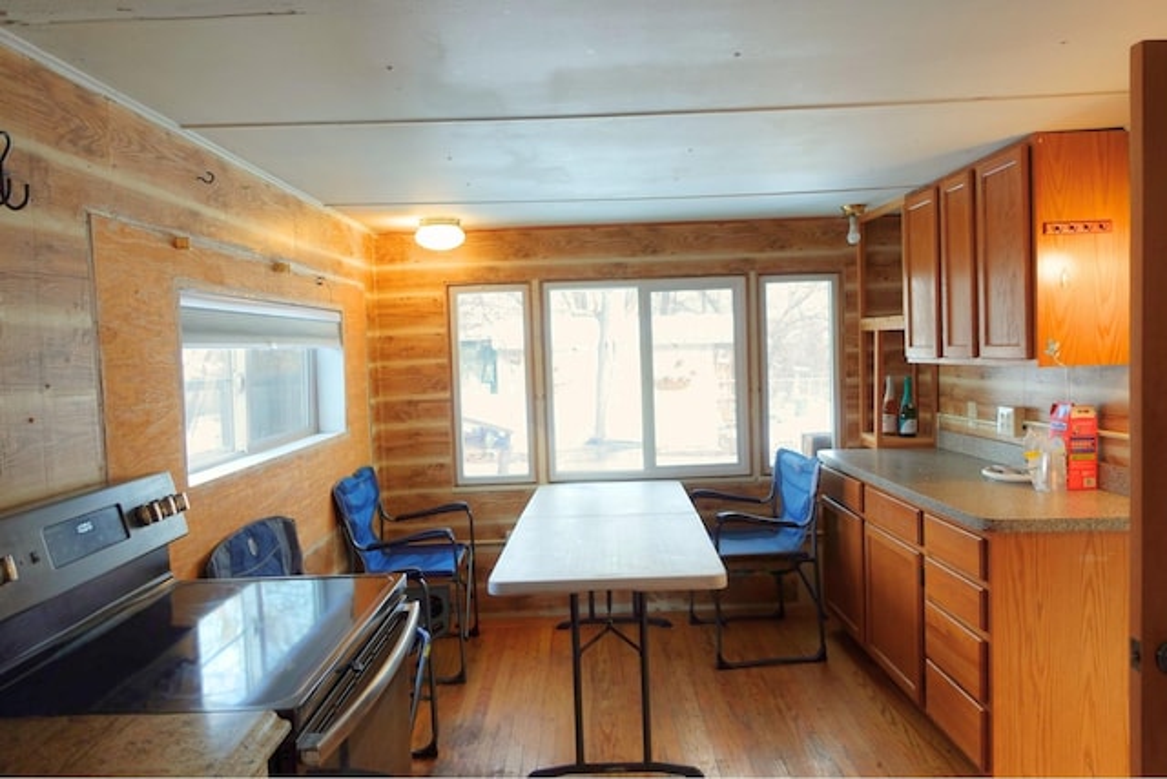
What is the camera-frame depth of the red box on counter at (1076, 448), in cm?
240.0
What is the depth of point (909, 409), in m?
3.508
